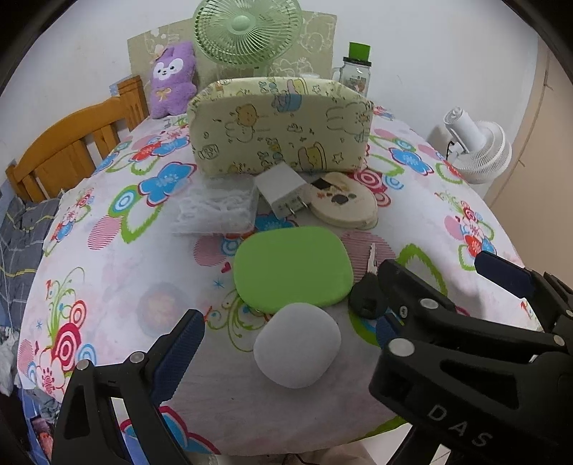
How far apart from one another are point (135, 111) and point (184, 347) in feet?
2.37

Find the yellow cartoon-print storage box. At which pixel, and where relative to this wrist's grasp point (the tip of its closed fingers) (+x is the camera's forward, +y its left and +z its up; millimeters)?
(279, 125), offset (70, 9, 163)

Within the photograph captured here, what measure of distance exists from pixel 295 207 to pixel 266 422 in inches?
7.20

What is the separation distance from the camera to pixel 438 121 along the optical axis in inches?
24.47

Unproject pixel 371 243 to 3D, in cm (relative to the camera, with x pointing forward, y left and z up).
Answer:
(19.8, -7.7, 0.6)

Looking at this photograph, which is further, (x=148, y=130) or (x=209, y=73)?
(x=209, y=73)

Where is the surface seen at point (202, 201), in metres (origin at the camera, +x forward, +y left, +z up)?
(0.205, 0.086, 0.048)

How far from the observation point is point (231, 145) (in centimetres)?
21.3

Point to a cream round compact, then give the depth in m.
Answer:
(343,203), 0.217 m

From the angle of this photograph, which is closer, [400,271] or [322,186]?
[400,271]

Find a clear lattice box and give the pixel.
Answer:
(217, 207)

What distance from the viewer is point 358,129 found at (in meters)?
0.21

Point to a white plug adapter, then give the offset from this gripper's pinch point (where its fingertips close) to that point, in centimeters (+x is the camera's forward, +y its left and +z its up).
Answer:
[283,192], offset (6.4, 0.5, 8.6)

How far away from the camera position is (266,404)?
11.6 cm

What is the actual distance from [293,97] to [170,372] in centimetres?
23.2

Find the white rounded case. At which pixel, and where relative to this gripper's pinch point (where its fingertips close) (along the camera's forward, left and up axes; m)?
(296, 345), offset (-0.006, -0.005, -0.023)

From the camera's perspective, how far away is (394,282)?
98mm

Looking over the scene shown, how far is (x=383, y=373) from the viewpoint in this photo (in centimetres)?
5.3

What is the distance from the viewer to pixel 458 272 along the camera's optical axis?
0.18 metres

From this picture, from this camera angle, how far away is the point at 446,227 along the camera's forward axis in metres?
0.22

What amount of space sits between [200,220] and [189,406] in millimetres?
157
